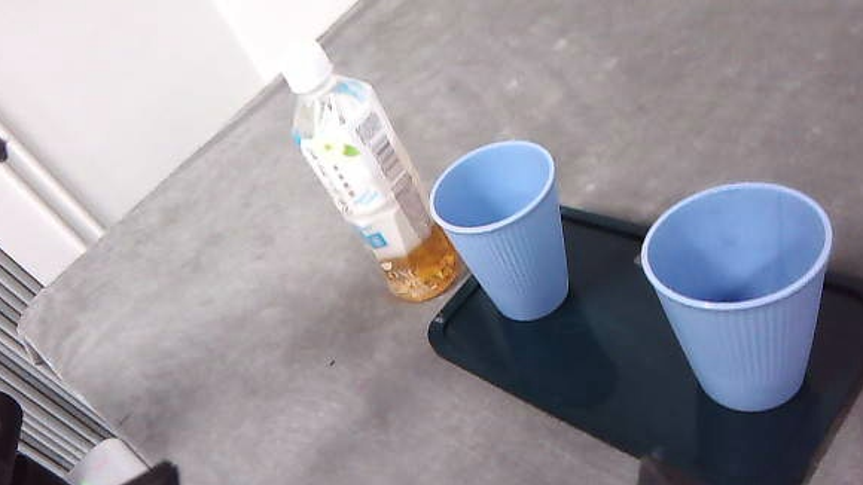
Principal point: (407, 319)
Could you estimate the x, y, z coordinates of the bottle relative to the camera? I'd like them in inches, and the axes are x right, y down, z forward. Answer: -1.7, -4.9, 17.8
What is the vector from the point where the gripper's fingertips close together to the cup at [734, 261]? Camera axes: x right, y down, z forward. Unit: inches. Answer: 7.1, -2.4, 9.9
